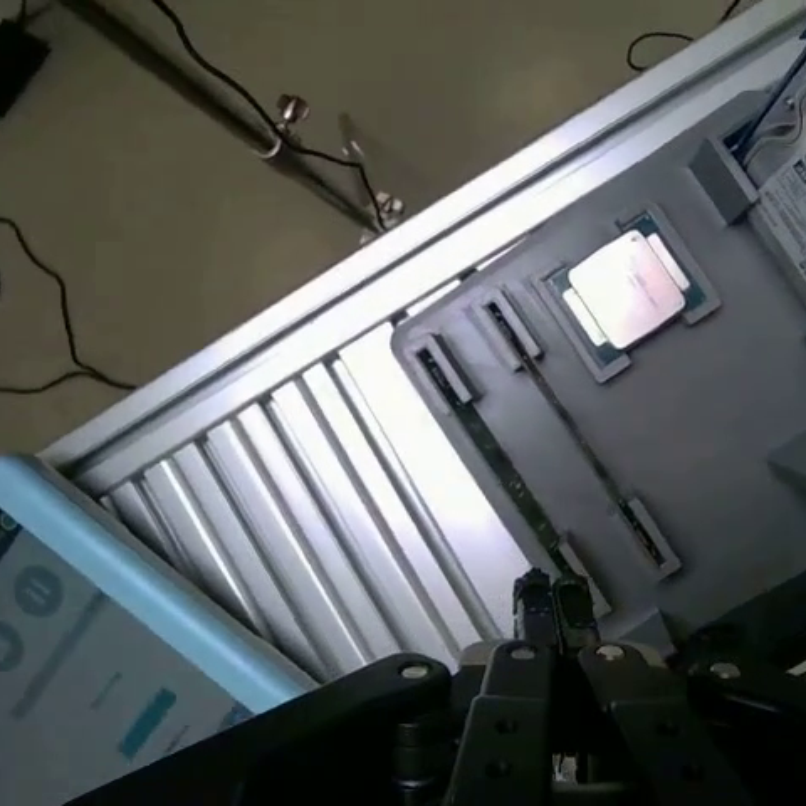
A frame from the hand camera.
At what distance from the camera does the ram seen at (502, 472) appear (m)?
0.309

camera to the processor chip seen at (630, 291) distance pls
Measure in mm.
287

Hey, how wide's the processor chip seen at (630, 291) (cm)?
3.7

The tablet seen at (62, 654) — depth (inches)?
11.9

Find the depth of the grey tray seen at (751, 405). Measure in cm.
29.5

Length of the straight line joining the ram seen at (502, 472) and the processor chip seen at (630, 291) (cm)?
10.0

